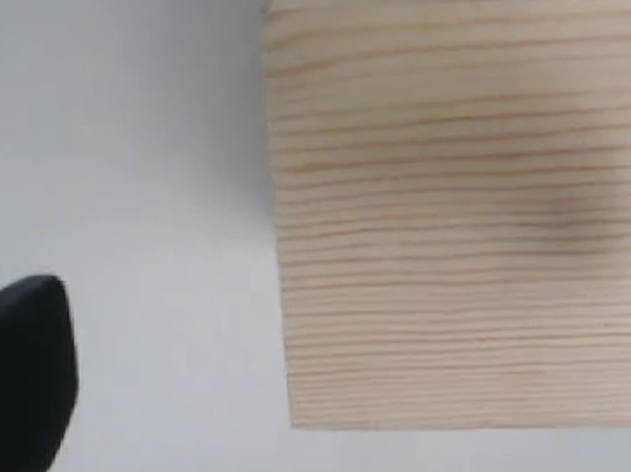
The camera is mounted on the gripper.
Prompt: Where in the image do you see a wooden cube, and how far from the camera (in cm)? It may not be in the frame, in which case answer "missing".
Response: (500, 221), 15 cm

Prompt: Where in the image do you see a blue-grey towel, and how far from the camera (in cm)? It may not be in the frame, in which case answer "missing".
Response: missing

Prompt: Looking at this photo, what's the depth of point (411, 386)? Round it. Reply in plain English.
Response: Along the camera's viewing axis, point (411, 386) is 16 cm out.

